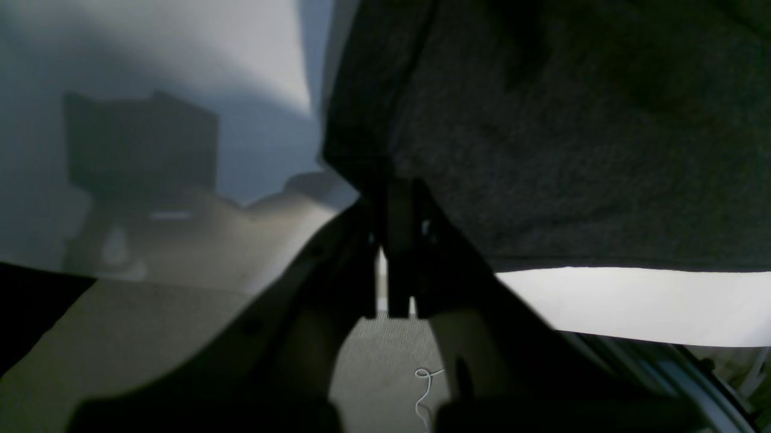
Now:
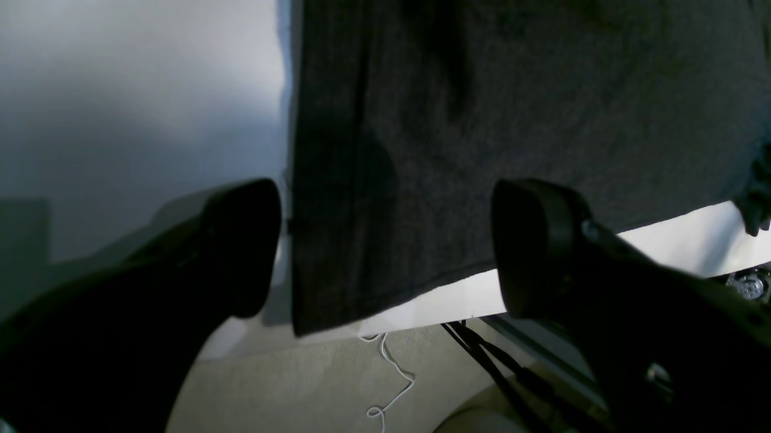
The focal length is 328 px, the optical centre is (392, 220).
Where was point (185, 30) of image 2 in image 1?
[222, 63]
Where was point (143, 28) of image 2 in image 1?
[193, 62]
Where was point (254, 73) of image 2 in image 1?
[272, 94]
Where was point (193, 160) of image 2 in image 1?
[226, 159]
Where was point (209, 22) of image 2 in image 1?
[239, 56]
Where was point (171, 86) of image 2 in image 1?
[211, 104]
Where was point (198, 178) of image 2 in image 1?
[229, 173]
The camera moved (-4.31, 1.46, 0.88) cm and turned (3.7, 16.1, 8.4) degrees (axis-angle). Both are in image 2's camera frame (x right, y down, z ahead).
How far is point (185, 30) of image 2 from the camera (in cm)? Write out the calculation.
In image 1: (222, 63)
Lens distortion: small
With the camera's turn undone = (222, 63) rotated by (-3.7, -16.1, -8.4) degrees = (63, 95)
Disparity in x = 63 - 185 = -122 px
Pixels from centre = 63 - 392 = -329 px
Depth = (focal length * move right - pixels from centre * move ahead) / disparity = (328 * (-4.31) - (-329) * 0.88) / (-122) = (-1413.68 - (-289.52)) / (-122) = -1124.16 / (-122) = 9.2 cm
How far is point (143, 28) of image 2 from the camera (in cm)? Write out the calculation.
In image 1: (193, 62)
Lens distortion: small
With the camera's turn undone = (193, 62) rotated by (-3.7, -16.1, -8.4) degrees = (18, 94)
Disparity in x = 18 - 143 = -125 px
Pixels from centre = 18 - 392 = -374 px
Depth = (focal length * move right - pixels from centre * move ahead) / disparity = (328 * (-4.31) - (-374) * 0.88) / (-125) = (-1413.68 - (-329.12)) / (-125) = -1084.56 / (-125) = 8.7 cm
